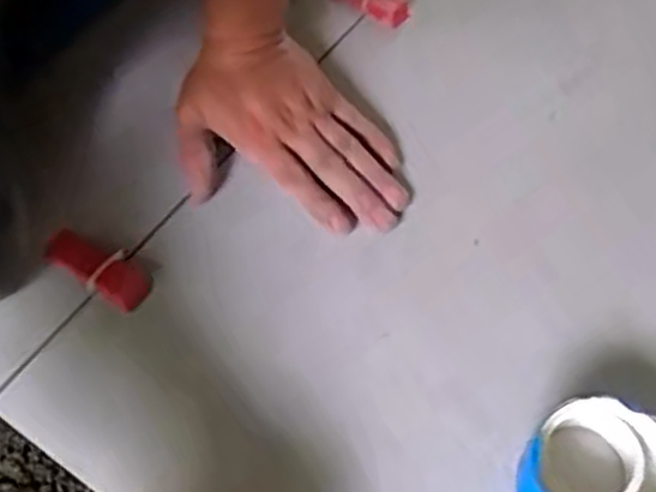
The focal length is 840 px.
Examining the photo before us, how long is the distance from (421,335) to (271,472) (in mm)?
116

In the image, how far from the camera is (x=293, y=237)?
52.9 cm

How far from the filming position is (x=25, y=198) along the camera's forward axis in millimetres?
522

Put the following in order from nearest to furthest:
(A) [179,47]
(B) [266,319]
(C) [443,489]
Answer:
(C) [443,489] → (B) [266,319] → (A) [179,47]

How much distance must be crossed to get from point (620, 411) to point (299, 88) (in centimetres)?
28.4

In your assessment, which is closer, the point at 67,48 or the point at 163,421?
the point at 163,421

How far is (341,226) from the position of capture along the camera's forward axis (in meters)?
0.53

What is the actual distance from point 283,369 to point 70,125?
0.25 m

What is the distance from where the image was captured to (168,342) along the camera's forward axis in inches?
19.87

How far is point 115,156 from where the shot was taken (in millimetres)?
591

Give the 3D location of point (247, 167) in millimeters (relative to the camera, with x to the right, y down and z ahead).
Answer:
(-52, -51, 544)

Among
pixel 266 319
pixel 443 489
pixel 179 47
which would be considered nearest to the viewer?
pixel 443 489

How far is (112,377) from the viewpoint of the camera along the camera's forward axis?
0.49 metres

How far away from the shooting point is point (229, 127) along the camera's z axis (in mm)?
550

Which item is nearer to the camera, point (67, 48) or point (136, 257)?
point (136, 257)

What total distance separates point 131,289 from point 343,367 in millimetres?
136

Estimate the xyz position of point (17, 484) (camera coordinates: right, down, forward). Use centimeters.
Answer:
(-16.9, 13.0, 46.1)

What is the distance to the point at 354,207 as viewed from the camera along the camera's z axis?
21.02 inches

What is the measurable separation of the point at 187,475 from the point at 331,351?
0.352 feet

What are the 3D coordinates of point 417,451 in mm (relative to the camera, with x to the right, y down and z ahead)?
(50, 114, 466)

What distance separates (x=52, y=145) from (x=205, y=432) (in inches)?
9.83

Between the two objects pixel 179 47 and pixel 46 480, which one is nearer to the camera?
pixel 46 480

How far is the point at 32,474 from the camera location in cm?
46.5
